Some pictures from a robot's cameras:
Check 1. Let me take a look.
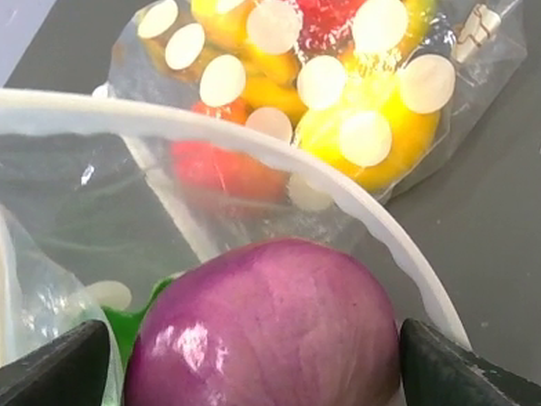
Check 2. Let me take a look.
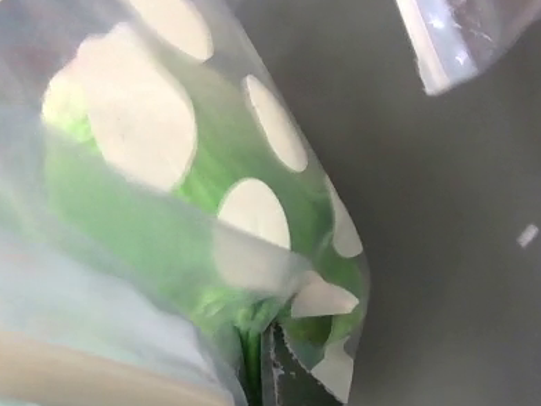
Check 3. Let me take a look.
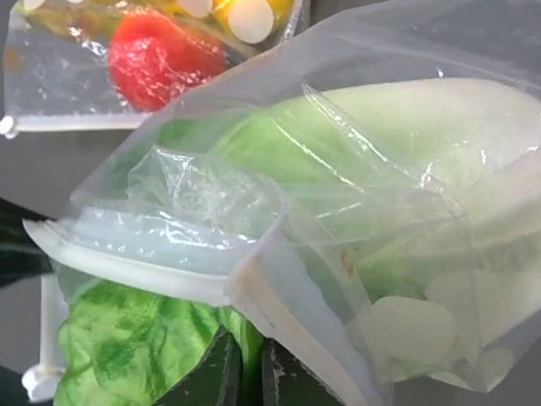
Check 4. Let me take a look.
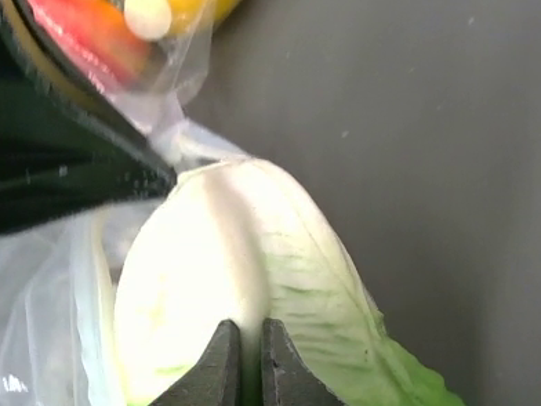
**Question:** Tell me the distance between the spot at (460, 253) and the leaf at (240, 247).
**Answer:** 12.8cm.

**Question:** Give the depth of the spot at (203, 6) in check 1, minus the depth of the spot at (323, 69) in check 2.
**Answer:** 10.7cm.

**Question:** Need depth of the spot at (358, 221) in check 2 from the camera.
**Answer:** 21.8cm.

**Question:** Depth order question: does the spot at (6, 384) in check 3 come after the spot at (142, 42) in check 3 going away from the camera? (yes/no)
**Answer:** Yes.

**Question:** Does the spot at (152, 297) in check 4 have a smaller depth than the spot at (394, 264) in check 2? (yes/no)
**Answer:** Yes.

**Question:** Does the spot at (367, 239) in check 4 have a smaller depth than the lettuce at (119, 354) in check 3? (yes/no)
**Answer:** No.

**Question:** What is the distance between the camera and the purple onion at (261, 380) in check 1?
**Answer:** 11.6cm.

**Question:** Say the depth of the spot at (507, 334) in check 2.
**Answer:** 18.2cm.

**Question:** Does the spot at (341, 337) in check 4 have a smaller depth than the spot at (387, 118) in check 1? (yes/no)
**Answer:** Yes.

